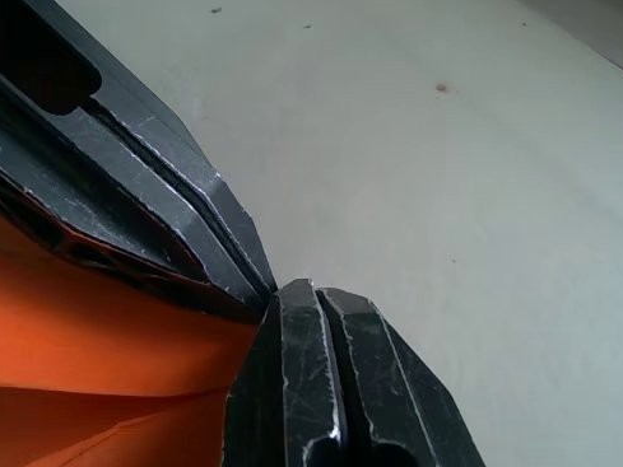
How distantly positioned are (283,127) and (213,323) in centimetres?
5.8

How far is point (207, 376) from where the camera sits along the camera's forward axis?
94 millimetres

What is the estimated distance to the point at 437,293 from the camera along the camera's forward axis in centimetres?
11.0

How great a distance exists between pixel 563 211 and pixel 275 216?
0.07 meters

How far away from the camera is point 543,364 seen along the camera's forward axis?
0.10m

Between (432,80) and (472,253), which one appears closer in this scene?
(472,253)

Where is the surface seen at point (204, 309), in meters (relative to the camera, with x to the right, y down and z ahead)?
(-0.021, 0.015, 0.095)

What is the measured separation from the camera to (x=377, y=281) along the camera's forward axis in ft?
0.36

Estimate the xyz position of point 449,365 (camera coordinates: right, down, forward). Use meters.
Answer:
(0.027, 0.027, 0.101)

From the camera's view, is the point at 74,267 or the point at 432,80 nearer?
the point at 74,267

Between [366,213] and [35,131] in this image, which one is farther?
[366,213]

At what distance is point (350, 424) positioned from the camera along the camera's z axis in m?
0.06

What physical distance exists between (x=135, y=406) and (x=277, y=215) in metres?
0.05

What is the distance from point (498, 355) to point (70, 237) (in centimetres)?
8.4

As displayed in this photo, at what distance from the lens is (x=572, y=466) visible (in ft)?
0.30

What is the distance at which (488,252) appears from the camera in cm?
11.7

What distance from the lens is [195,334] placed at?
98 mm

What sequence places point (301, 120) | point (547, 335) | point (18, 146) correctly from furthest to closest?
point (301, 120)
point (547, 335)
point (18, 146)

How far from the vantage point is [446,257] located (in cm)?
11.5

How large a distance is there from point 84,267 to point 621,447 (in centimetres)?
10.8

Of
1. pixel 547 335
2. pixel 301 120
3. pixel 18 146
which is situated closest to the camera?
pixel 18 146

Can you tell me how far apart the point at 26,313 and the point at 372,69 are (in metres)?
0.11

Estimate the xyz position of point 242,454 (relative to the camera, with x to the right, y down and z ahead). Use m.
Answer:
(-0.008, 0.027, 0.059)
